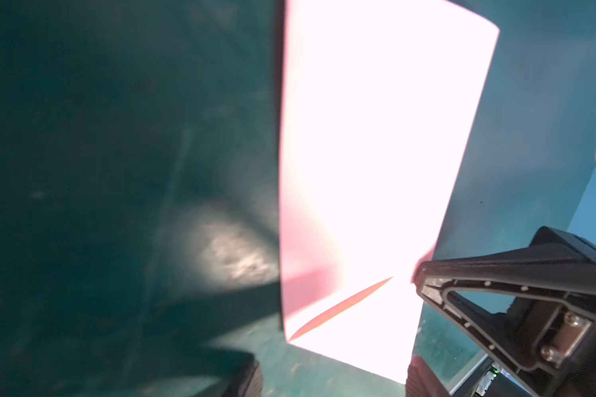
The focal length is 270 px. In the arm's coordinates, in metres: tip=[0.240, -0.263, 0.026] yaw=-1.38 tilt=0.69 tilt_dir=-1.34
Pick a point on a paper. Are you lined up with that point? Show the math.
Paper: pixel (369, 139)
Where the gripper would land if lowered straight down: (306, 328)
Error right in the image ≈ 0.027 m
Error up in the image ≈ 0.066 m
Image right, in the arm's axes = (cos(yaw), sin(yaw)) = (cos(-1.38), sin(-1.38)) = (0.190, -0.982)
Image up, in the arm's axes = (-sin(yaw), cos(yaw)) = (0.982, 0.190)
Move = error right · image right + error up · image up = 0.027 · (0.190, -0.982) + 0.066 · (0.982, 0.190) = (0.070, -0.014) m
Goal = tip + move = (0.240, -0.263) + (0.070, -0.014) = (0.310, -0.277) m
Length of the move = √(0.070² + (-0.014)²) = 0.071 m
Lined up (within 0.02 m)? 0.071 ≥ 0.02, so no
